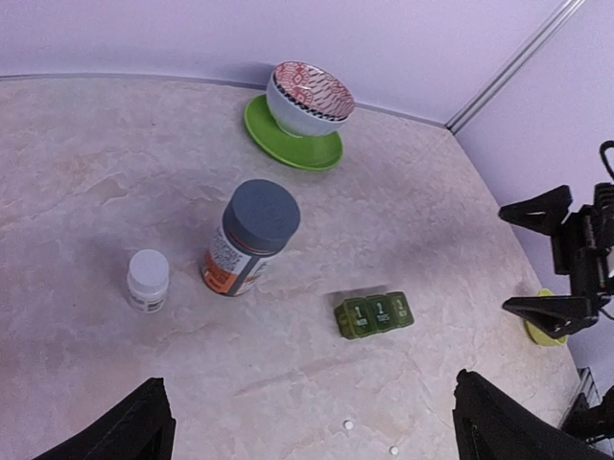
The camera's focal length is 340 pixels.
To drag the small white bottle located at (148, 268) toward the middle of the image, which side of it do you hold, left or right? right
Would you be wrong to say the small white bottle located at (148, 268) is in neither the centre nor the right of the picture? no
